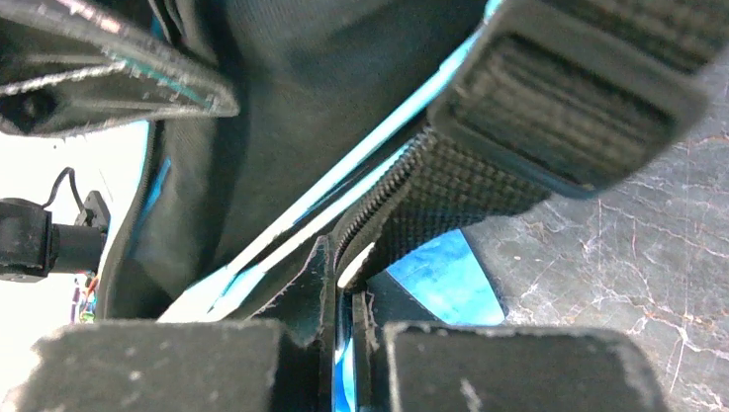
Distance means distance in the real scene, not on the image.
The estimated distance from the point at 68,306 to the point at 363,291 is 0.66m.
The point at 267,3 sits 0.15m from the camera.
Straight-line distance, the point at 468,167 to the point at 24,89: 0.15m.
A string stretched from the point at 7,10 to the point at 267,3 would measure 0.08m.
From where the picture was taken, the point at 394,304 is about 0.09m away.
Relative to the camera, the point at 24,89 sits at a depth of 0.14m.
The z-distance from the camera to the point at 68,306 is 0.59m.
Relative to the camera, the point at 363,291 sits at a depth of 0.09m.
